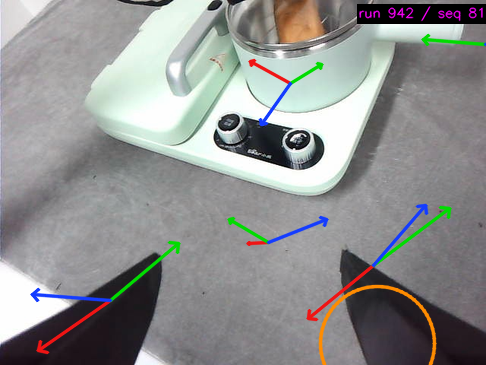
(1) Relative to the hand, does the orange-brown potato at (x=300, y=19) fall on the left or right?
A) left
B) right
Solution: B
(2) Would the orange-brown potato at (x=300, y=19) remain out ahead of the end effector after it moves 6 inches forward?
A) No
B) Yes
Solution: B
